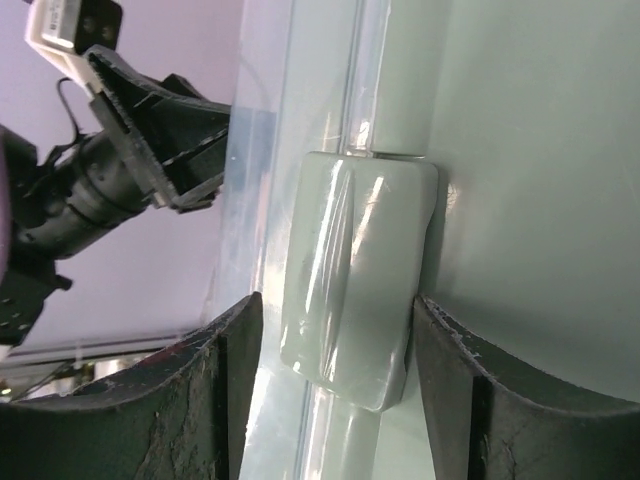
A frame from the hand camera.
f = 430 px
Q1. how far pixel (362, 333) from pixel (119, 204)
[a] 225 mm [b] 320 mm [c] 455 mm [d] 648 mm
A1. [a] 225 mm

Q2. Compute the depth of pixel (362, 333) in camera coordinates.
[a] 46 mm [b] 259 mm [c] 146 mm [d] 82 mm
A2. [c] 146 mm

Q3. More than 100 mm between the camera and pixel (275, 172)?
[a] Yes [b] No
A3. [a] Yes

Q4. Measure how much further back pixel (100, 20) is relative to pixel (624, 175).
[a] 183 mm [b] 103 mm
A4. [a] 183 mm

